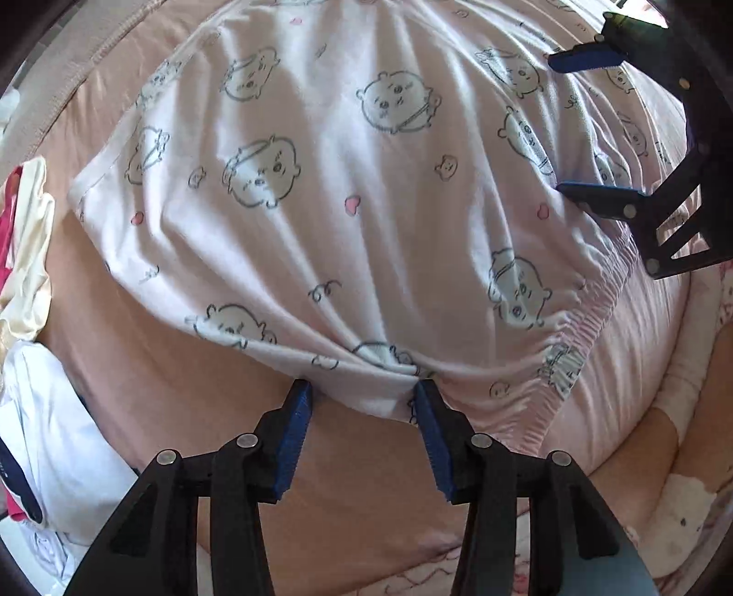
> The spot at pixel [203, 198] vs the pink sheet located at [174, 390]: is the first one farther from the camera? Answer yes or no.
no
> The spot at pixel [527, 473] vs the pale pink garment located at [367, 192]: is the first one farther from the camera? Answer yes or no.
no
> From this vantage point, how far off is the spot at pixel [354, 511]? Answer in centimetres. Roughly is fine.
12
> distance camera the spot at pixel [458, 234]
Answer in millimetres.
111
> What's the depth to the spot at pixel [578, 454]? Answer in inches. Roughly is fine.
4
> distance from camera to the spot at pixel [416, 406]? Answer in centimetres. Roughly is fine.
11
